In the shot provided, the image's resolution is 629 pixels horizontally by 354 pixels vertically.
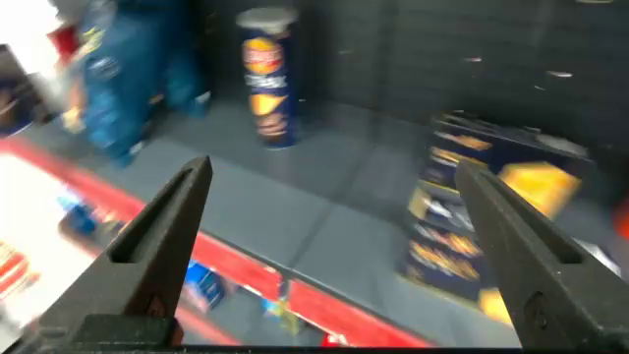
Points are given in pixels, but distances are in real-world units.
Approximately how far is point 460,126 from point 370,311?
25.6 cm

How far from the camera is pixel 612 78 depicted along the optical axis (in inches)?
14.46

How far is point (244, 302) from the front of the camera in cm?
75.9

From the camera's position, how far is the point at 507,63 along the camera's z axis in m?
0.404

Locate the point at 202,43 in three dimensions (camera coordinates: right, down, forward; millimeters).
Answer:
(-214, -252, 616)

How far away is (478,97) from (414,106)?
89 millimetres

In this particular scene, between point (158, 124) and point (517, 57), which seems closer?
point (517, 57)

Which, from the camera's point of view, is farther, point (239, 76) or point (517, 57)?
point (239, 76)

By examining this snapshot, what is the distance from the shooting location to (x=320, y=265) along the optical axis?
1.246 feet

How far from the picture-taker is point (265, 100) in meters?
0.481

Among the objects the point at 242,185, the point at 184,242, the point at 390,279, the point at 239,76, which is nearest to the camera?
the point at 184,242

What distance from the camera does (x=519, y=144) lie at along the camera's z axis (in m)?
0.394

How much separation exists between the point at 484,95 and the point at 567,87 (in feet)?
0.298

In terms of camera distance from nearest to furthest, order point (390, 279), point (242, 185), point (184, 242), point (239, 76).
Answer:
point (184, 242), point (390, 279), point (242, 185), point (239, 76)

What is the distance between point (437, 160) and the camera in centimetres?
45.2

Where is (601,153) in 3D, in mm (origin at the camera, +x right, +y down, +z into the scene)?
(381, -28, 427)

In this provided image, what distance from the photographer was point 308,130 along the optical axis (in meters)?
0.571

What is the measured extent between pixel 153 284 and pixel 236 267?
343mm

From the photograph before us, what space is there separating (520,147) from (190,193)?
0.418 m

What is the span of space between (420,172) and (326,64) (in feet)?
0.743

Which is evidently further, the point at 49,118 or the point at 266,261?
the point at 49,118

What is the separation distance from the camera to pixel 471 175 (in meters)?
0.113

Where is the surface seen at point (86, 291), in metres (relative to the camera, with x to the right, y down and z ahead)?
(-0.049, 0.025, 0.068)
